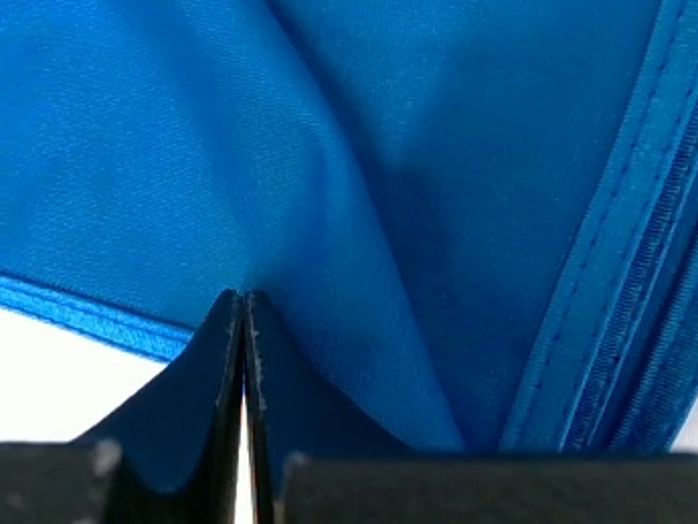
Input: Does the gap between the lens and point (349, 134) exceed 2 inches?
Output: yes
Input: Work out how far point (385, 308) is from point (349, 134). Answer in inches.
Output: That's roughly 1.2 inches.
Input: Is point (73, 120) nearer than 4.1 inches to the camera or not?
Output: no
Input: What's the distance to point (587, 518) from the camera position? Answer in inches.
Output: I'd say 1.3 inches.
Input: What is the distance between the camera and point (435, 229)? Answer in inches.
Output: Approximately 5.2 inches.
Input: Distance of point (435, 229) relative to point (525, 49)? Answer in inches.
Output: I'd say 1.2 inches.
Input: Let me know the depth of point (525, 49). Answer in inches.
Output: Point (525, 49) sits about 4.7 inches away.
